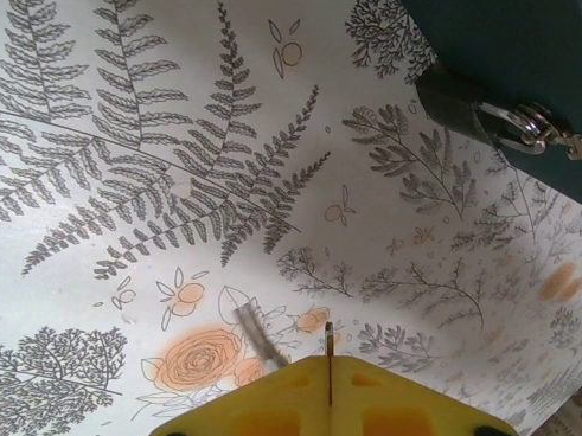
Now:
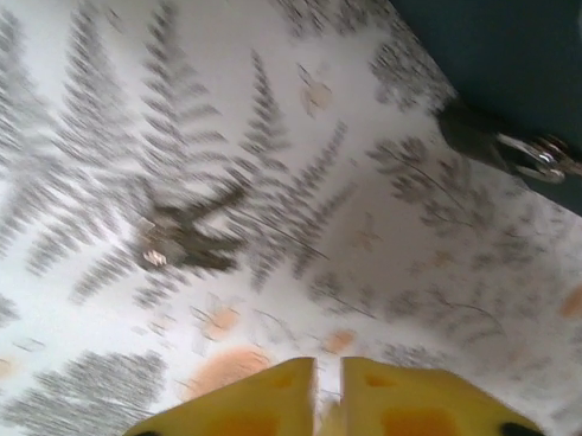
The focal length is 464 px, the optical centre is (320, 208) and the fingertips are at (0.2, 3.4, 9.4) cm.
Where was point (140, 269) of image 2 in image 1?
[95, 237]
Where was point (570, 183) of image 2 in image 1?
[553, 154]
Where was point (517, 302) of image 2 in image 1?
[496, 283]
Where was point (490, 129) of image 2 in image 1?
[472, 97]
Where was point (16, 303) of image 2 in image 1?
out of view
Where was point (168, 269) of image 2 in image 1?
[127, 238]
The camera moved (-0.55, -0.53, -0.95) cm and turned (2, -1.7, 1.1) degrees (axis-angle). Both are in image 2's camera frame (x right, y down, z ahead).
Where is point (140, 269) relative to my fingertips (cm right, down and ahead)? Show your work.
Same point in image 1: (95, 237)
Lens distortion: small
Corrected for the turn = (95, 237) rotated by (-2, 1.7, -1.1) degrees = (112, 257)
Shift in x = 112 - 140 = -28 px
Pixels from centre = 112 - 320 = -208 px
Depth = (focal length * move right - pixels from centre * move ahead) / shift = (464 * (-0.55) - (-208) * (-0.95)) / (-28) = (-255.2 - 197.6) / (-28) = -452.8 / (-28) = 16.2 cm
Right of the camera = (x - centre x) * depth / focal length = (140 - 320) * 16.2 / 464 = -6.3 cm
Down from the camera = (y - centre y) * depth / focal length = (269 - 208) * 16.2 / 464 = 2.1 cm
From the fingertips = (right, down, depth) - fingertips = (-6.3, 2.1, 16.2) - (0.2, 3.4, 9.4) = (-6.5, -1.3, 6.8) cm
Between the fingers? no
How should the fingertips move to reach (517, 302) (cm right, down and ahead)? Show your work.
Same point in image 1: (496, 283)
Lens distortion: small
Corrected for the turn = (496, 283) rotated by (-2, 1.7, -1.1) degrees = (515, 297)
Shift in y = 297 - 302 = -5 px, too small to triangulate
Depth: about 32.0 cm
Right of the camera: about 13.7 cm
Down from the camera: about 6.6 cm
From the fingertips = (right, down, depth) - fingertips = (13.7, 6.6, 32.0) - (0.2, 3.4, 9.4) = (13.5, 3.2, 22.6) cm
Between the fingers? no
